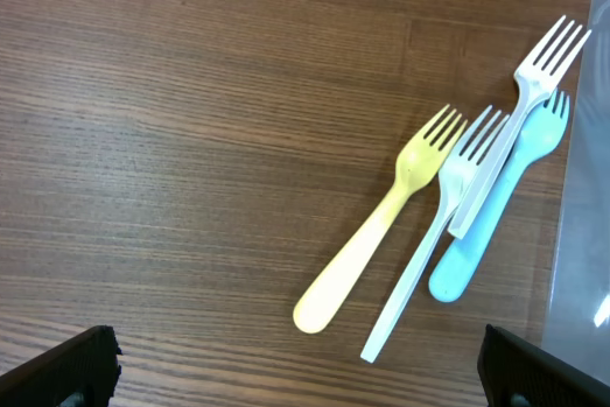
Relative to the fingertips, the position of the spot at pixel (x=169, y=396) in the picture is lower.
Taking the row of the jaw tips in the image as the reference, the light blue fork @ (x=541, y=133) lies above it.
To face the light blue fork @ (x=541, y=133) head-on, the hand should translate 15.0 centimetres to the right and 1.3 centimetres up.
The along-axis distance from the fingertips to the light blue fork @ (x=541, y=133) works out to 16.0 centimetres.
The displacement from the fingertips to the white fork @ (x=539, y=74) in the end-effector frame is 15.3 centimetres to the right, 4.5 centimetres up and 18.4 centimetres forward.
